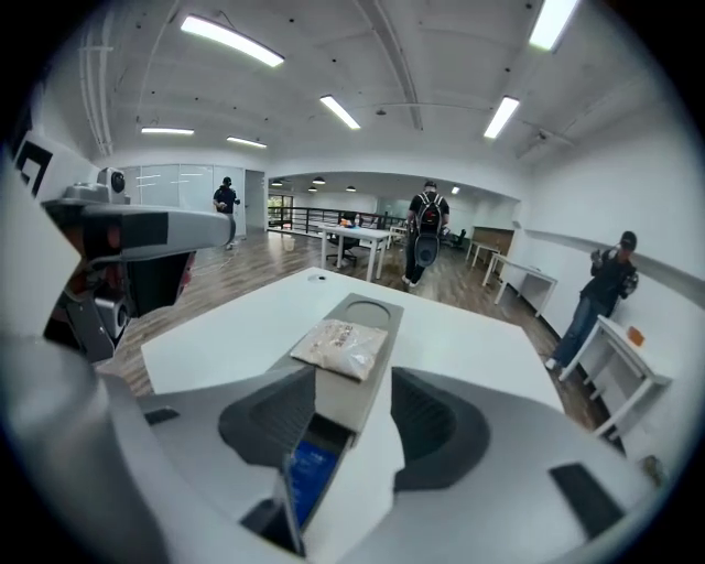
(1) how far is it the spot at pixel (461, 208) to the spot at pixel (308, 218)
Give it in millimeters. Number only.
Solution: 5245
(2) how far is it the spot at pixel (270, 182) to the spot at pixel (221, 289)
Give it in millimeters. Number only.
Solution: 5140
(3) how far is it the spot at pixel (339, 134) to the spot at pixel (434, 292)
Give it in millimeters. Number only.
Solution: 4680
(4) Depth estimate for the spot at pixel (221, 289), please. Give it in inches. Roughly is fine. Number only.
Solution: 71
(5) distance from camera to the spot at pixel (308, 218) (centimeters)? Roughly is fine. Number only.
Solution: 529
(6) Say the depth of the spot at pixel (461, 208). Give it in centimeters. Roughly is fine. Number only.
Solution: 489
